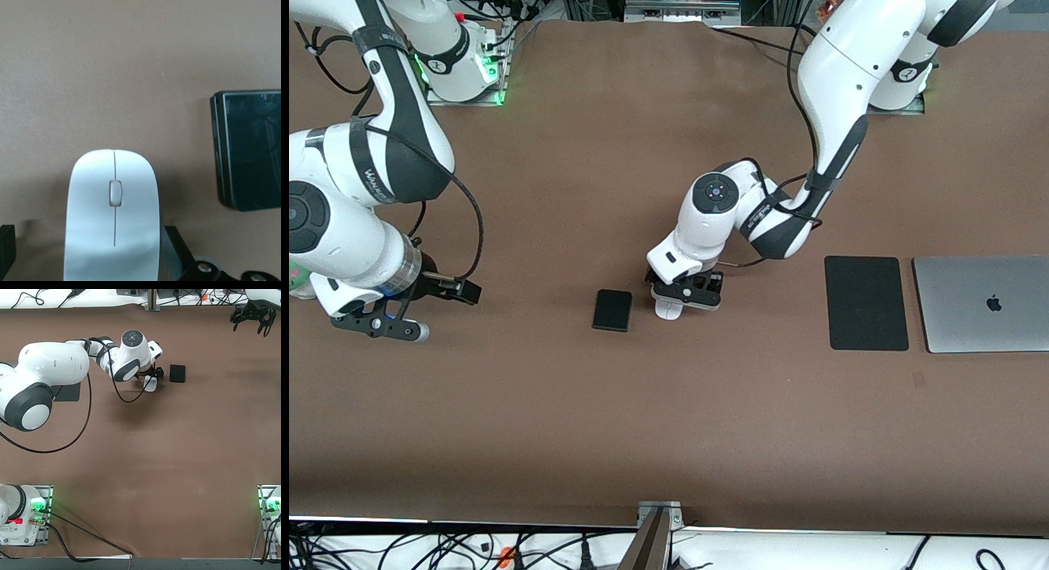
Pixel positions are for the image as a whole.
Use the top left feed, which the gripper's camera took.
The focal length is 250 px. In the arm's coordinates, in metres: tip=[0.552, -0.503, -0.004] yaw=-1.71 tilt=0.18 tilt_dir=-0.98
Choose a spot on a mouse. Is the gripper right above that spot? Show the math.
Mouse: at (114, 227)
Where the gripper would land: (89, 231)
Error right in the picture ≈ 0.013 m
Error up in the picture ≈ 0.008 m
Picture right, in the arm's axes = (cos(yaw), sin(yaw)) = (cos(-1.71), sin(-1.71)) = (-0.139, -0.990)
Picture up, in the arm's axes = (-sin(yaw), cos(yaw)) = (0.990, -0.139)
Move = error right × picture right + error up × picture up = 0.013 × (-0.139, -0.990) + 0.008 × (0.990, -0.139) = (0.006, -0.014) m
Target = tip + move = (0.552, -0.503) + (0.006, -0.014) = (0.558, -0.517) m
Distance to move = √(0.006² + (-0.014)²) = 0.015 m
Lined up (within 0.02 m)? 0.015 < 0.02, so yes
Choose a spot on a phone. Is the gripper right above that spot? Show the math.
Phone: at (262, 149)
Where the gripper would land: (89, 231)
Error right in the picture ≈ 0.115 m
Error up in the picture ≈ 0.052 m
Picture right, in the arm's axes = (cos(yaw), sin(yaw)) = (cos(-1.71), sin(-1.71)) = (-0.139, -0.990)
Picture up, in the arm's axes = (-sin(yaw), cos(yaw)) = (0.990, -0.139)
Move = error right × picture right + error up × picture up = 0.115 × (-0.139, -0.990) + 0.052 × (0.990, -0.139) = (0.035, -0.121) m
Target = tip + move = (0.552, -0.503) + (0.035, -0.121) = (0.587, -0.624) m
Distance to move = √(0.035² + (-0.121)²) = 0.126 m
Lined up (within 0.02 m)? 0.126 ≥ 0.02, so no
